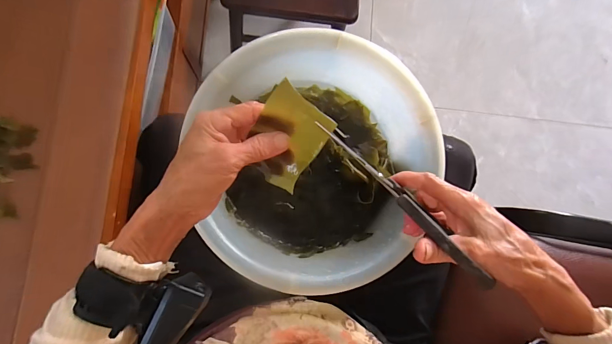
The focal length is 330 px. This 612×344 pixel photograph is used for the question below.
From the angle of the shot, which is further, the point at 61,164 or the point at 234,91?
the point at 234,91

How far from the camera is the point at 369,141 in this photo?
51.7 cm

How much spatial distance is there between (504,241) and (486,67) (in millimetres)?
874

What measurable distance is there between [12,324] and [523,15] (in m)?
1.317

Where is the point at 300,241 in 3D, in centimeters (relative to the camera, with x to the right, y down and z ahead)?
(-0.7, 10.3, 50.0)

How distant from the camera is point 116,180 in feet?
1.237

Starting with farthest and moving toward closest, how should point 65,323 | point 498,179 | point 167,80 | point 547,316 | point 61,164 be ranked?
point 498,179 → point 167,80 → point 61,164 → point 547,316 → point 65,323

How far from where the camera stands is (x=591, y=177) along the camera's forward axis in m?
1.013

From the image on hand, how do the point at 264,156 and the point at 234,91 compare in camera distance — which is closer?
the point at 264,156

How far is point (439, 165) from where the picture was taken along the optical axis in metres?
0.424

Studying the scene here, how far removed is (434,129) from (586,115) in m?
0.915

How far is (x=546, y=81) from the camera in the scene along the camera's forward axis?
99.3 cm

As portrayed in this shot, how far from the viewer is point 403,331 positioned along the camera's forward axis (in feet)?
1.473

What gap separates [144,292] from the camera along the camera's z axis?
0.271 m

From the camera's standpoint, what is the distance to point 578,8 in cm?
102.9

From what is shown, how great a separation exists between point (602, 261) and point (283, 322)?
0.526 m

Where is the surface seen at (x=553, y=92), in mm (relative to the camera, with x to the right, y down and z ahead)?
(753, -243, 1002)

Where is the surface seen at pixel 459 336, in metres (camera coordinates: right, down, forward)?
(0.206, 0.221, 0.455)

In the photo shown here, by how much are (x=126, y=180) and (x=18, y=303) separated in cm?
15.4

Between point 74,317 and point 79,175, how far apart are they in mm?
180

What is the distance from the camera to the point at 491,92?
967 millimetres

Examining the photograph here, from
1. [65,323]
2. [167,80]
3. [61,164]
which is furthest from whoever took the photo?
[167,80]

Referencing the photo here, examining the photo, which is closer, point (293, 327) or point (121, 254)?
point (121, 254)
